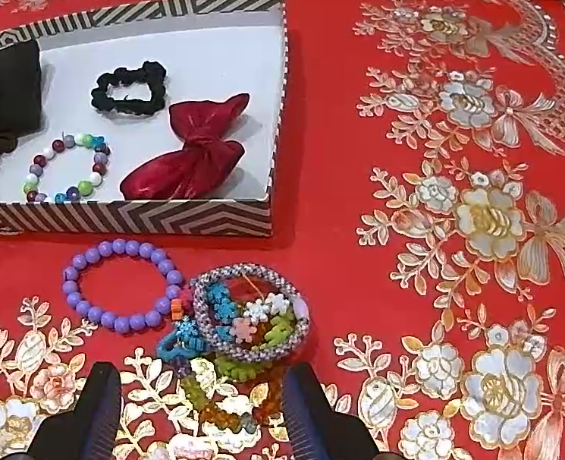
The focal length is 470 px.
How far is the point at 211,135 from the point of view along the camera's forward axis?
0.298 meters

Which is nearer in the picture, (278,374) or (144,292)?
(278,374)

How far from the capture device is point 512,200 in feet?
0.936

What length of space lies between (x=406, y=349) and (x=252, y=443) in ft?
0.303

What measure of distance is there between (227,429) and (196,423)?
16mm

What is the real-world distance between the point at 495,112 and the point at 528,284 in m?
0.143

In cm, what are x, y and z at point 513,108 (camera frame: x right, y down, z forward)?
(18.7, -9.6, 33.3)

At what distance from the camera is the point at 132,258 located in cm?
27.3

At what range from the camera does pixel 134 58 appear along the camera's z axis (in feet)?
1.265

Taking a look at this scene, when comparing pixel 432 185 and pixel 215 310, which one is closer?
pixel 215 310

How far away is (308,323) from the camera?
22.6 cm

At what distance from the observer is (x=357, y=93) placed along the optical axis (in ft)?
1.134

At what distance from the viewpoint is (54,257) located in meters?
0.276

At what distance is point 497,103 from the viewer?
1.100 feet

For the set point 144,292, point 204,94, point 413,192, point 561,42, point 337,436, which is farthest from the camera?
point 561,42

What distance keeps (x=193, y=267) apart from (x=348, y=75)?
201mm

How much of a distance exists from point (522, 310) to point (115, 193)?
266 millimetres

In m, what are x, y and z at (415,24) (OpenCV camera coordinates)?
(0.132, -0.190, 0.399)

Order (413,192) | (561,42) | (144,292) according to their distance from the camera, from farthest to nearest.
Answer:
(561,42) > (413,192) > (144,292)

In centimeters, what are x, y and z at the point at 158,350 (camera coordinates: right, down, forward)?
(-6.5, 6.4, 23.5)

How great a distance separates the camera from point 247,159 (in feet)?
1.011

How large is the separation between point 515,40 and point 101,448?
1.508ft

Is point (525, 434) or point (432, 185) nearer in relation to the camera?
point (525, 434)
